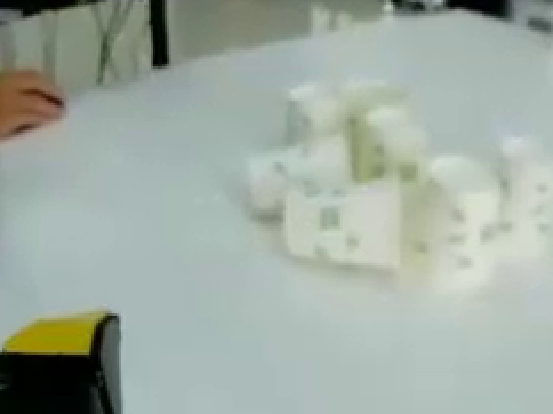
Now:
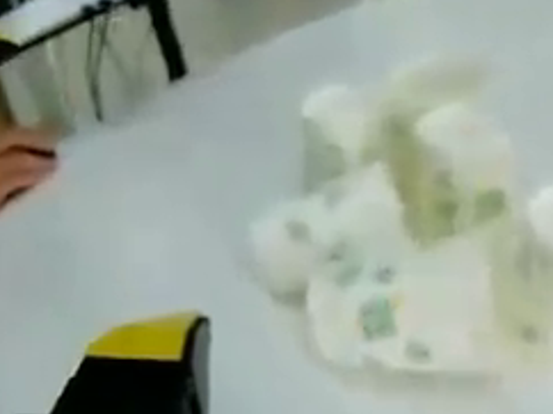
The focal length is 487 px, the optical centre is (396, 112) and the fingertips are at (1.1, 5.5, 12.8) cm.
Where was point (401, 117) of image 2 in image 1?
[357, 111]
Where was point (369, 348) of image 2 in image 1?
[321, 237]
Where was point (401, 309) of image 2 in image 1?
[344, 215]
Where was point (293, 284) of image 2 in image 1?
[275, 201]
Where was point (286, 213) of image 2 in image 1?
[273, 157]
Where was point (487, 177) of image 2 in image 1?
[408, 155]
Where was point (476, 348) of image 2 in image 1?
[386, 247]
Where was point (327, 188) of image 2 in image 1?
[302, 145]
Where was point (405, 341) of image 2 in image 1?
[345, 234]
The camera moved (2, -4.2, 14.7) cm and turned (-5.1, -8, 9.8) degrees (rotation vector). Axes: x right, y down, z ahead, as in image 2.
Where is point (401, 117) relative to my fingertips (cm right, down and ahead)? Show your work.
Match in image 1: (357, 111)
Lens distortion: small
With the camera's turn undone = (357, 111) rotated by (5.1, 8, -9.8) degrees = (421, 69)
Shift in y = 69 - 117 = -48 px
Pixels from centre = 69 - 112 = -43 px
Depth = (focal length * move down - pixels from centre * move ahead) / shift = (487 * (-4.2) - (-43) * 14.7) / (-48) = (-2045.4 - (-632.1)) / (-48) = -1413.3 / (-48) = 29.4 cm
Right of the camera = (x - centre x) * depth / focal length = (401 - 396) * 29.4 / 487 = 0.3 cm
Down from the camera = (y - centre y) * depth / focal length = (117 - 112) * 29.4 / 487 = 0.3 cm
Offset = (right, down, depth) - fingertips = (0.3, 0.3, 29.4) - (1.1, 5.5, 12.8) = (-0.8, -5.2, 16.6) cm
Would the fingertips close on that exact spot? no
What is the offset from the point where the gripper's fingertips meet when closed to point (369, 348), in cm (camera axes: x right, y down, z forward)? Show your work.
Match in image 1: (321, 237)
Lens distortion: too large to triangulate
Estimated depth ~ 19.8 cm
Right of the camera ~ -1.2 cm
Down from the camera ~ 10.5 cm
Offset = (right, down, depth) - fingertips = (-1.2, 10.5, 19.8) - (1.1, 5.5, 12.8) = (-2.3, 5.0, 7.0) cm
Would the fingertips close on that exact spot? no
